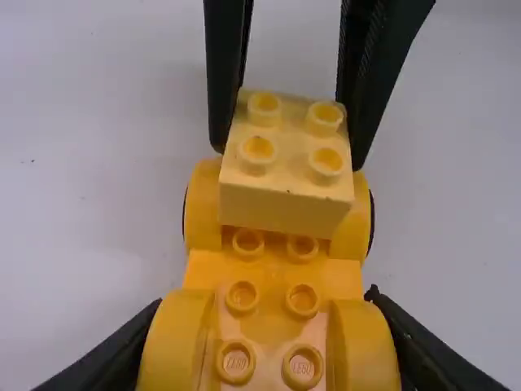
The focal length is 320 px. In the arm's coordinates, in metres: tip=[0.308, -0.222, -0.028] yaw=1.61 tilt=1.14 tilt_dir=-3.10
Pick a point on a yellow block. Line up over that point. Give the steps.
Yellow block: pixel (286, 174)
Where the gripper would land: (269, 314)
Gap right in the picture ≈ 0.004 m
Gap up in the picture ≈ 0.020 m
Picture right, in the arm's axes = (cos(yaw), sin(yaw)) = (cos(1.61), sin(1.61)) = (-0.039, 0.999)
Picture up, in the arm's axes = (-sin(yaw), cos(yaw)) = (-0.999, -0.039)
Move = gap right × picture right + gap up × picture up = 0.004 × (-0.039, 0.999) + 0.020 × (-0.999, -0.039) = (-0.020, 0.003) m
Goal = tip + move = (0.308, -0.222) + (-0.020, 0.003) = (0.288, -0.219) m
Distance to move = √((-0.020)² + 0.003²) = 0.02022 m
Already lined up (within 0.02 m)? 0.02022 ≥ 0.02, so no
